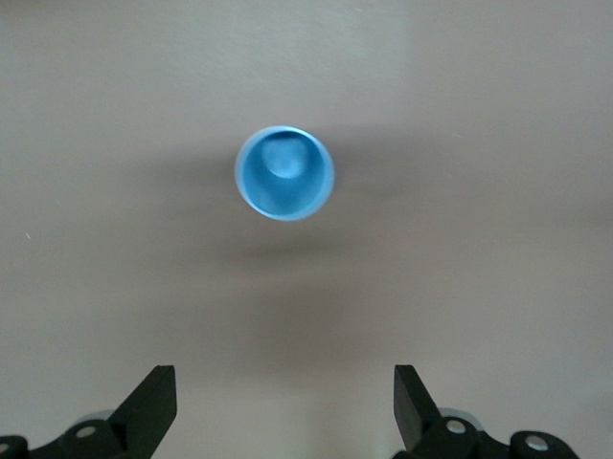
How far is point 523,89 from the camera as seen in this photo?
1.300 feet

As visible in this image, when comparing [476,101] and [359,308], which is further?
[359,308]

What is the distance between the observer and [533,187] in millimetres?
438

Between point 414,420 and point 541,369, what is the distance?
0.541 m

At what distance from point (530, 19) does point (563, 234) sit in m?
0.256

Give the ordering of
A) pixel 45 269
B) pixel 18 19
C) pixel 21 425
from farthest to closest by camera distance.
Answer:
pixel 21 425
pixel 45 269
pixel 18 19

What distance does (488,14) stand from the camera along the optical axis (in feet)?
1.208

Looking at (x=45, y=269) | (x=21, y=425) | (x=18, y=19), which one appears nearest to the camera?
(x=18, y=19)

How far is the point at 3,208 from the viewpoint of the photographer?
41.7cm

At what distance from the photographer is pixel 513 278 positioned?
1.585ft

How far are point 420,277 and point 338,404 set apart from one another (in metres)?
0.233

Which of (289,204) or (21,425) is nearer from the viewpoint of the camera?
(289,204)

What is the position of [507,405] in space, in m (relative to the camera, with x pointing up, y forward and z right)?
(-0.264, 0.563, 0.303)

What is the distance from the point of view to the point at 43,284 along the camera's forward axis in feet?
1.490

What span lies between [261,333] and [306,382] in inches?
4.19

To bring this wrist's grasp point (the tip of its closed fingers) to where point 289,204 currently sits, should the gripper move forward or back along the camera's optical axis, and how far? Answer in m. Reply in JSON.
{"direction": "forward", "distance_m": 0.201}

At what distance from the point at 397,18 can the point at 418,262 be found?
275 mm

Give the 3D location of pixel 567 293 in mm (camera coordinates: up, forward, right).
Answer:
(-80, 496, 348)

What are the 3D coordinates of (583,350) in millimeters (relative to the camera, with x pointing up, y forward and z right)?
(-170, 533, 397)

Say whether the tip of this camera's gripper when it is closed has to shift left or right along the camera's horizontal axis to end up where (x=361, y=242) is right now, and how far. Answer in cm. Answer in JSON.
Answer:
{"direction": "right", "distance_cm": 7.4}

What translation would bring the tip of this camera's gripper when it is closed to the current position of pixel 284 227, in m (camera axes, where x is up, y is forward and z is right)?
(0.070, 0.278, -0.019)

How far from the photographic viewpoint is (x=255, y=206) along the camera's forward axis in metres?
0.339

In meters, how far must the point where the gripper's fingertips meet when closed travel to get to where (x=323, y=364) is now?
0.377

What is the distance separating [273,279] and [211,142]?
18.0 centimetres

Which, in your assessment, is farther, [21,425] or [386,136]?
[21,425]

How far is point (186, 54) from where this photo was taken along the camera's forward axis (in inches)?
14.53

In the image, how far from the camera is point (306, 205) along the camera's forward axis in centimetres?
33.8
